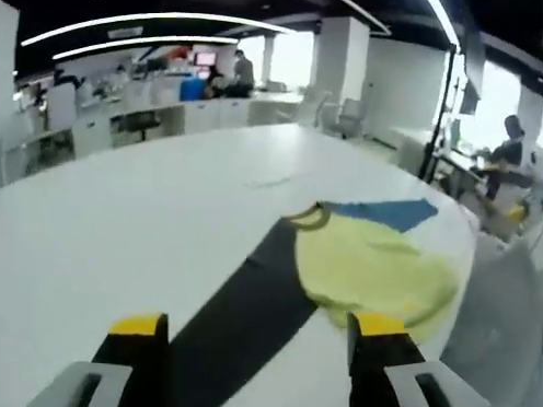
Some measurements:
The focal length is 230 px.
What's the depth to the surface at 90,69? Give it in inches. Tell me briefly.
The camera sees the surface at 90,69 at a depth of 148.3 in.
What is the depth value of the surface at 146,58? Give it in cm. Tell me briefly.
The surface at 146,58 is at a depth of 467.0 cm.
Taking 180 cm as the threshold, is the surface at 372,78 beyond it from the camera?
yes
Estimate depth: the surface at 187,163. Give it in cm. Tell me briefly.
Relative to the camera, the surface at 187,163 sits at a depth of 72.8 cm.
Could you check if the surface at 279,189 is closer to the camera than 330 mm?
no
